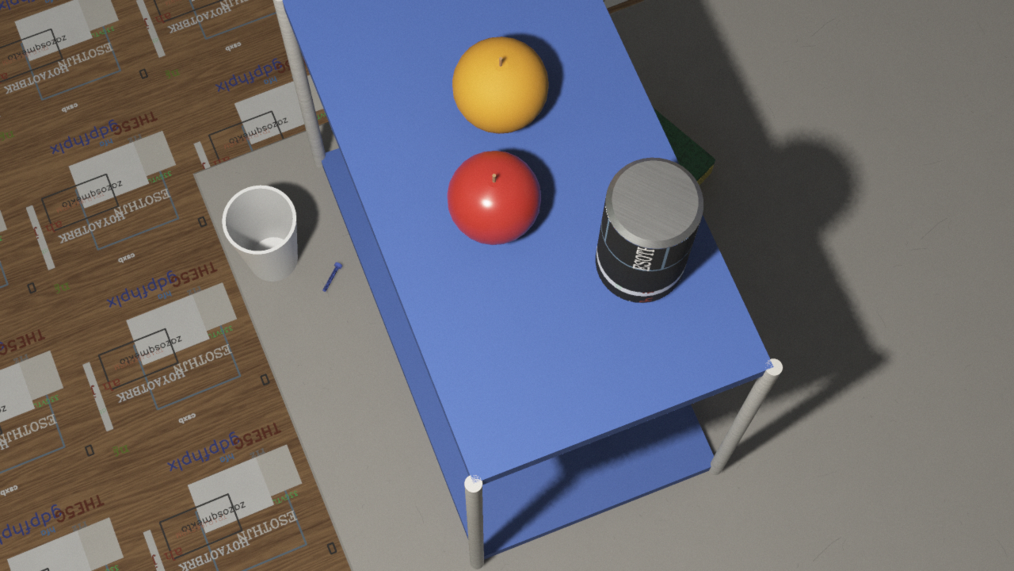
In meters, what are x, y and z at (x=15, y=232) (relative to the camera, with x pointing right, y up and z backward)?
(-0.723, 0.078, -2.416)

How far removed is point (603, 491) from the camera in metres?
1.48

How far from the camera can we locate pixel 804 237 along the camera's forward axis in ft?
5.17

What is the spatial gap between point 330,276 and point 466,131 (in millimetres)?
350

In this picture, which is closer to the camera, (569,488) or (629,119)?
(629,119)

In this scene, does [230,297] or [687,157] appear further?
[230,297]

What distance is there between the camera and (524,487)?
1476 millimetres

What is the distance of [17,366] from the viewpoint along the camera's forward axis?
2.35 m

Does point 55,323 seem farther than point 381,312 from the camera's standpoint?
Yes

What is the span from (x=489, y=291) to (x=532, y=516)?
332 mm

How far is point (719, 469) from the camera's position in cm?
147.5

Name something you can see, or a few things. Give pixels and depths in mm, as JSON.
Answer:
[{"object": "cup", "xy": [263, 230], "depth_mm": 1549}]

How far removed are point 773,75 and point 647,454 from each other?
0.41 meters

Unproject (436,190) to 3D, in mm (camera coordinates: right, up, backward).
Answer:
(-53, 71, -1232)

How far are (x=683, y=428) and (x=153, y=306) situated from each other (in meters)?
1.12

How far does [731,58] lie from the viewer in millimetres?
1637

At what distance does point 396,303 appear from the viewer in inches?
60.32

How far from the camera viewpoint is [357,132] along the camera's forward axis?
124.7 cm
